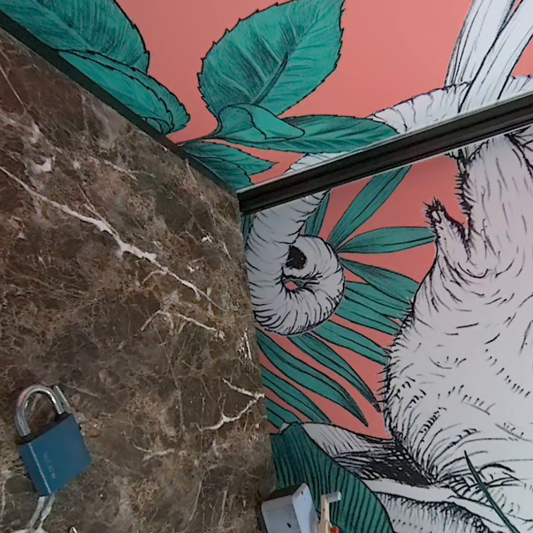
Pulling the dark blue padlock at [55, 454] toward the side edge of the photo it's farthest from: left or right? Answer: right
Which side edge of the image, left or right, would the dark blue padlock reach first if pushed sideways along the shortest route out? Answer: left
